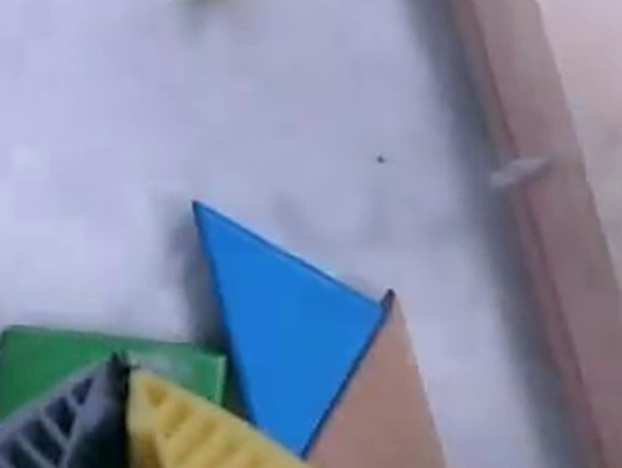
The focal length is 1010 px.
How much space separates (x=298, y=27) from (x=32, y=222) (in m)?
0.052

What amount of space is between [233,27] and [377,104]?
0.084 ft

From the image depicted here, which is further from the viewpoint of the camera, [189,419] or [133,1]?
[133,1]

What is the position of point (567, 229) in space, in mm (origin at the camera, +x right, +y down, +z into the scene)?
(40, -1, 166)

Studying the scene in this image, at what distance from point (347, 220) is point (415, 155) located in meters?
0.015

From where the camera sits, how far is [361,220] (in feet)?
0.535

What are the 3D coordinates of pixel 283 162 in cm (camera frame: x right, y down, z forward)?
(-0.4, -1.1, 16.1)

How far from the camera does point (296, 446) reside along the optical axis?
0.519 feet

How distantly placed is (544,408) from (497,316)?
0.017 metres

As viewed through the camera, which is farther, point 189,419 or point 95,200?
point 95,200

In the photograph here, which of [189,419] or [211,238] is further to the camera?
[211,238]

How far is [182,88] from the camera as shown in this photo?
0.158 m

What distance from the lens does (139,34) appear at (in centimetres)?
15.7

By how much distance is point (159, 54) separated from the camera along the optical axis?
158 mm

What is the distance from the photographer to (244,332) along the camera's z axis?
0.512 ft

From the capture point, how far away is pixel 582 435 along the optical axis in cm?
16.9

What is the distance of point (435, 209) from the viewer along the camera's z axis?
0.540ft

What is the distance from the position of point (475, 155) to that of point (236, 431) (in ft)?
0.225

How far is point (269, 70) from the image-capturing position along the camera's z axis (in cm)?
16.0

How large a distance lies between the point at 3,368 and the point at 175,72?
5.3 cm

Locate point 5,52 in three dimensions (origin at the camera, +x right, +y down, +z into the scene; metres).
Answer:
(-0.048, -0.029, 0.155)
